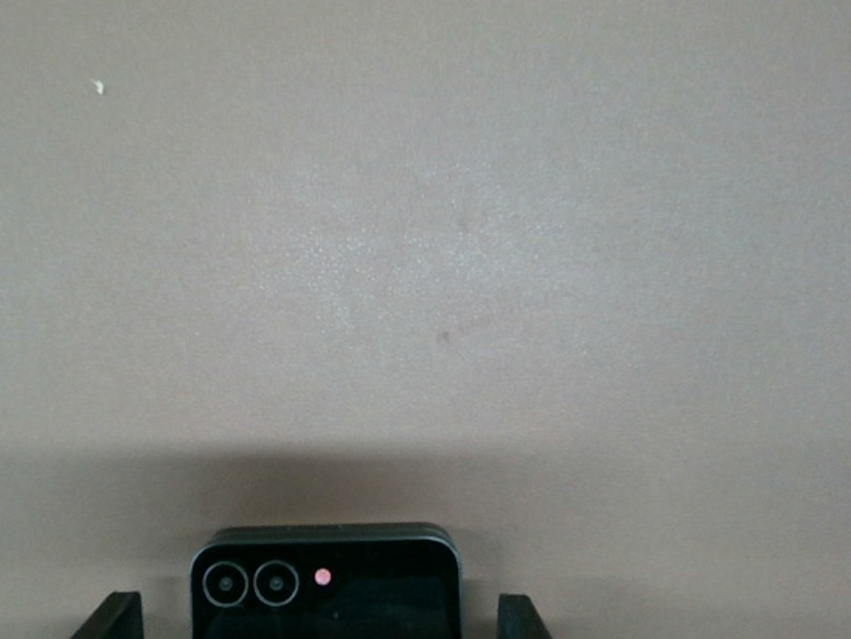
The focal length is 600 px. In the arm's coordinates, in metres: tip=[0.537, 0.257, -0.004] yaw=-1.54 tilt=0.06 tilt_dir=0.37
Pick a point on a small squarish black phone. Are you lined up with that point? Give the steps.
Small squarish black phone: at (325, 638)
Where the gripper would land: (321, 607)
Gap right in the picture: about 0.002 m
Gap up in the picture: about -0.004 m
Picture right, in the arm's axes = (cos(yaw), sin(yaw)) = (cos(-1.54), sin(-1.54)) = (0.031, -1.000)
Picture up, in the arm's axes = (-sin(yaw), cos(yaw)) = (1.000, 0.031)
Move = gap right * picture right + gap up * picture up = 0.002 * (0.031, -1.000) + (-0.004) * (1.000, 0.031) = (-0.004, -0.002) m
Target = tip + move = (0.537, 0.257) + (-0.004, -0.002) = (0.533, 0.255) m
Length of the move = sqrt((-0.004)^2 + (-0.002)^2) = 0.004 m
Lined up (within 0.02 m)? 0.004 < 0.02, so yes
